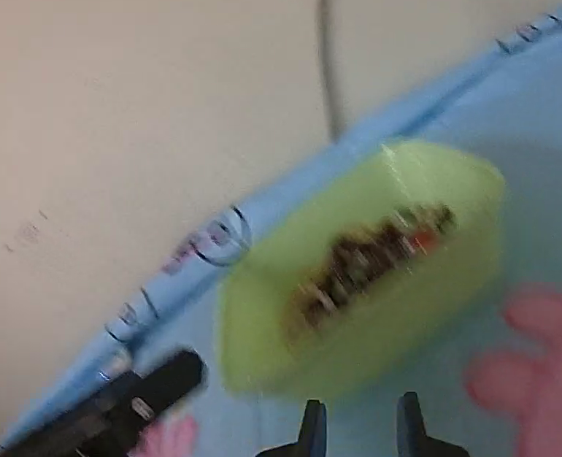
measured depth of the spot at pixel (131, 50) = 47 cm.
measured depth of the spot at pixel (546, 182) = 25 cm.
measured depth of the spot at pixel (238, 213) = 51 cm.
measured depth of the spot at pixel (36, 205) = 52 cm.
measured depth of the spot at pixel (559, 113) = 30 cm.
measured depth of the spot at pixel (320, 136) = 52 cm.
